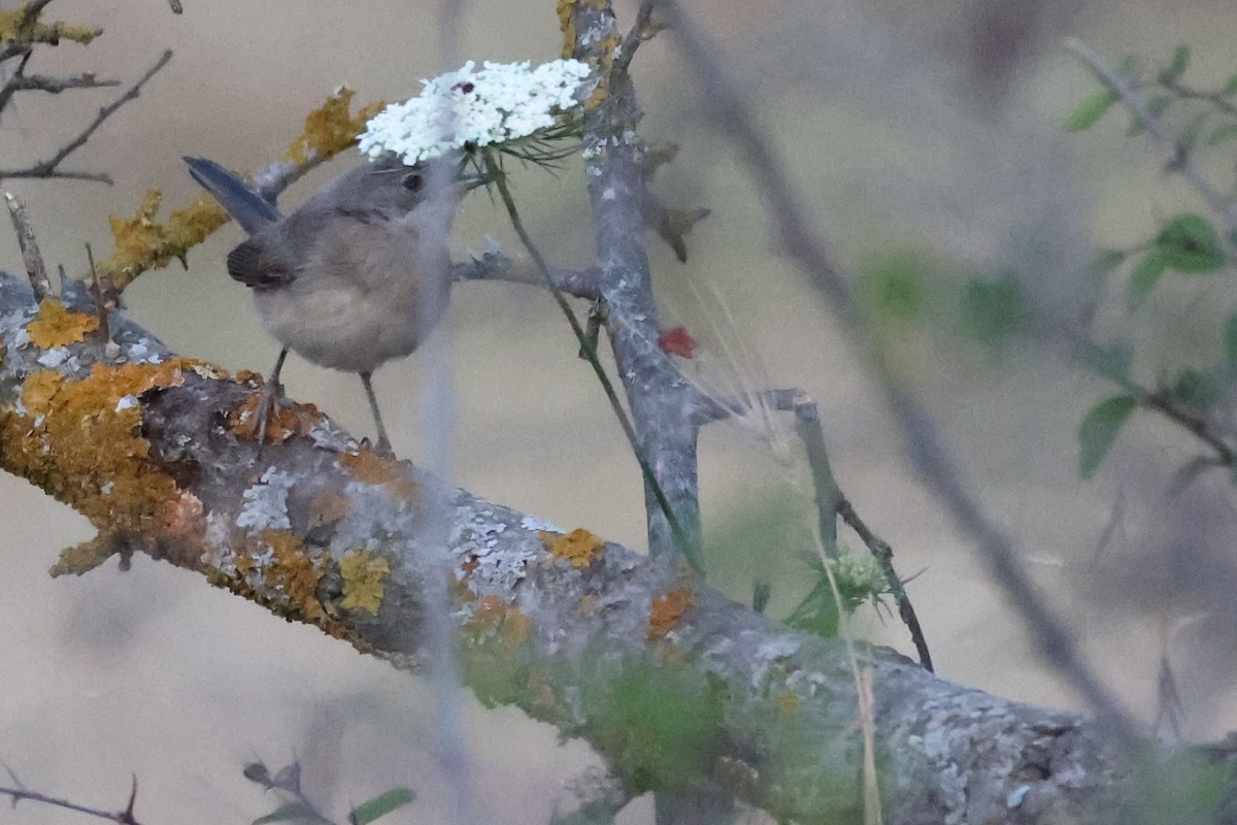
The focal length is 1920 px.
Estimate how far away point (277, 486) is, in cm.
57.8
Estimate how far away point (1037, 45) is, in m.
0.395
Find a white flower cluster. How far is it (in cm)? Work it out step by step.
Position in the image: (476, 107)
Edges: (360, 142), (588, 73)
Size in pixels = sqrt((588 - 360)**2 + (142 - 73)**2) = 238 px
Real size ~ 5.9 cm
Depth = focal length * real size / size in pixels = 1920 * 5.9 / 238 = 47.6 cm
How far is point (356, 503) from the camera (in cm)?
56.7
